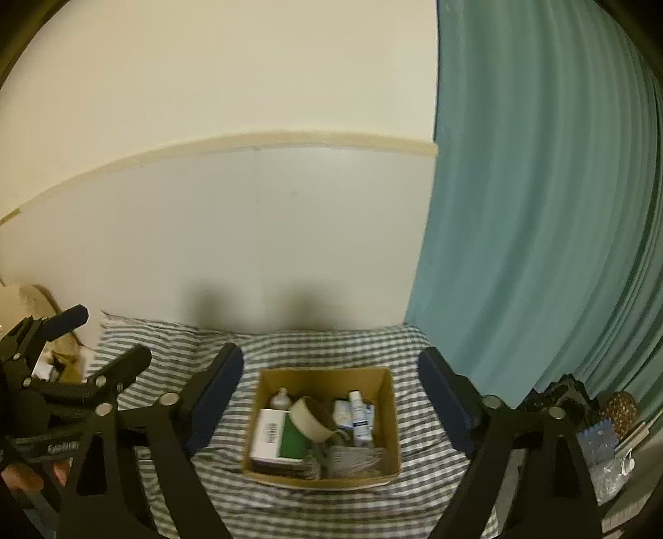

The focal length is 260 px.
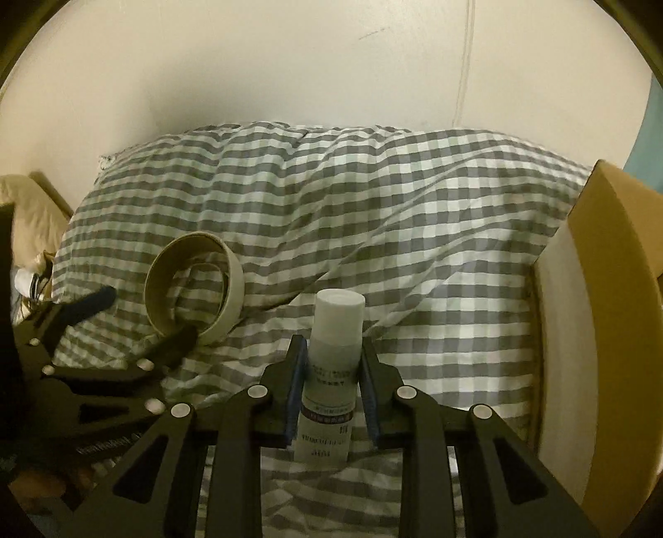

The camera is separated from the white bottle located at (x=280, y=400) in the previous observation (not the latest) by 15.4 inches.
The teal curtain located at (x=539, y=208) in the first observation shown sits 19.8 inches from the camera.
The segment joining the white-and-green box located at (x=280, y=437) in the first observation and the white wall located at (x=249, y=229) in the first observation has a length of 14.4 inches.
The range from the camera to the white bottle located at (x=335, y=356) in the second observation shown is 3.9 inches.
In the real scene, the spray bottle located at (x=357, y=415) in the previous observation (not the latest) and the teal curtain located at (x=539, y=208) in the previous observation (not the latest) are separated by 26.2 inches, point to point.
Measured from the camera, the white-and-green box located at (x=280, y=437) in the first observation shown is 12.4 inches away.
